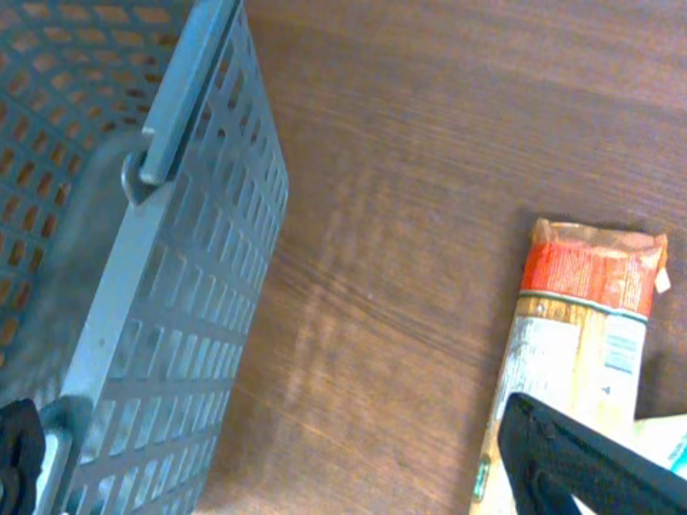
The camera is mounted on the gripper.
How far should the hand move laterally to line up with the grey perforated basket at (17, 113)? Lining my fingers up with the grey perforated basket takes a sideways move of 0.220 m to the left.
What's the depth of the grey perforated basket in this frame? The image puts the grey perforated basket at a depth of 0.394 m.
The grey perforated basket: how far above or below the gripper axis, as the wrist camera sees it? Aligning the fingers with the grey perforated basket, as seen in the wrist camera, takes a vertical move of 0.010 m up.
